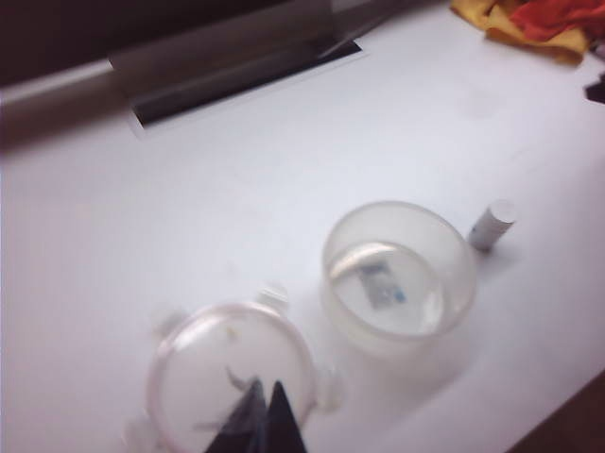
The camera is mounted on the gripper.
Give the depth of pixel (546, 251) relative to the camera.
21.1 in

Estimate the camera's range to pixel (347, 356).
17.7 in

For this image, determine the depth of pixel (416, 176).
23.0 in

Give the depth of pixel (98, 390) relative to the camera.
16.3 in

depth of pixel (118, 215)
20.4 in

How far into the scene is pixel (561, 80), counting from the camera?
28.1 in

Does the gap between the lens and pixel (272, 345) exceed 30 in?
Nope

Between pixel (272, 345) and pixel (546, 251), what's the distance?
14.0 in

